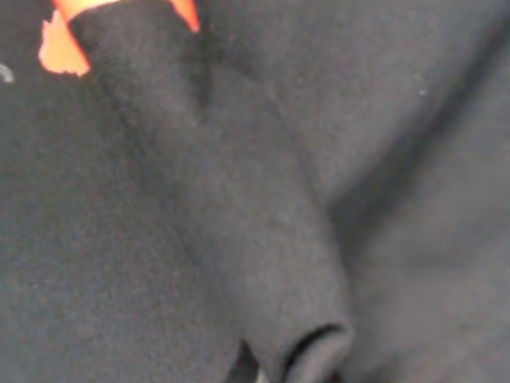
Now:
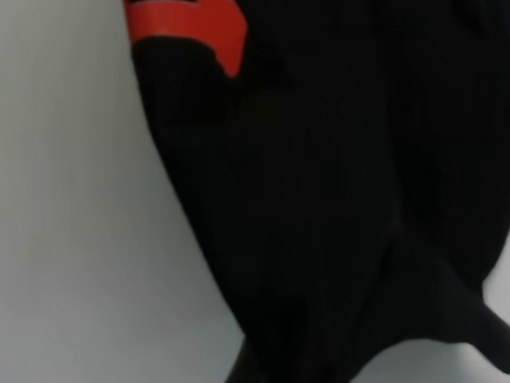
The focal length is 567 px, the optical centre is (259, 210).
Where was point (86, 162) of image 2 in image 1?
out of view
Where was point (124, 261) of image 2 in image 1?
out of view
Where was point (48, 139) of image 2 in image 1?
out of view
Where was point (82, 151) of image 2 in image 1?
out of view
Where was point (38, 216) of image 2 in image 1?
out of view
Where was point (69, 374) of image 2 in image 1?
out of view
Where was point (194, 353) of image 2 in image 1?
out of view
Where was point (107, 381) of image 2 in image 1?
out of view
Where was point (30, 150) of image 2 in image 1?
out of view
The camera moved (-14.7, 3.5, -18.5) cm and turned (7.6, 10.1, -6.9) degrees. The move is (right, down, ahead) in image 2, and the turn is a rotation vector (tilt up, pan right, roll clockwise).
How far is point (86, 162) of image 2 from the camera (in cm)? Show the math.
Same point in image 1: out of view, so can't triangulate
Depth: about 27.4 cm
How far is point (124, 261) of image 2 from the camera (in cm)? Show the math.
Same point in image 1: out of view, so can't triangulate
Depth: about 28.5 cm
